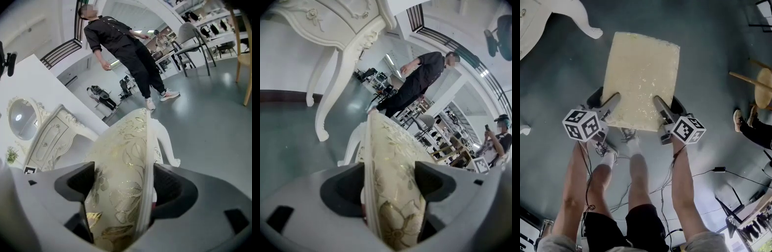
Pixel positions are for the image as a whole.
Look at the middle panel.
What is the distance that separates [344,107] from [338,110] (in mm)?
123

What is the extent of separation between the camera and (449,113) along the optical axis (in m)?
1.613

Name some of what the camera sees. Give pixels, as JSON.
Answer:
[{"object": "seat", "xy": [392, 197]}]

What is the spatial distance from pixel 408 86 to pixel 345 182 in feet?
3.360

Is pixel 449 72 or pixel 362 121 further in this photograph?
pixel 449 72

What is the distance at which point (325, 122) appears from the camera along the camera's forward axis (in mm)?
563

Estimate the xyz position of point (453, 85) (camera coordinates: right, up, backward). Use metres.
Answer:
(1.729, 1.070, -1.352)

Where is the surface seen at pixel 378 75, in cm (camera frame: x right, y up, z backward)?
(-64.3, 369.1, -488.5)

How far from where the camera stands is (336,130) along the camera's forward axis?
1.955ft

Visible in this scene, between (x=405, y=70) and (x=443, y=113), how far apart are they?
165.2cm

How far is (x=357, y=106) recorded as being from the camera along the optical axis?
1.172 m

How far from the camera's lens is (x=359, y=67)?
2.715 m

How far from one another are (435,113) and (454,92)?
787mm

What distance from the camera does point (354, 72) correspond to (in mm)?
2726

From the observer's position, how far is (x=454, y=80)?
1.729m

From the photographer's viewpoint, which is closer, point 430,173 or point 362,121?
point 430,173

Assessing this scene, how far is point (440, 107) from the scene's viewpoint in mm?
1604
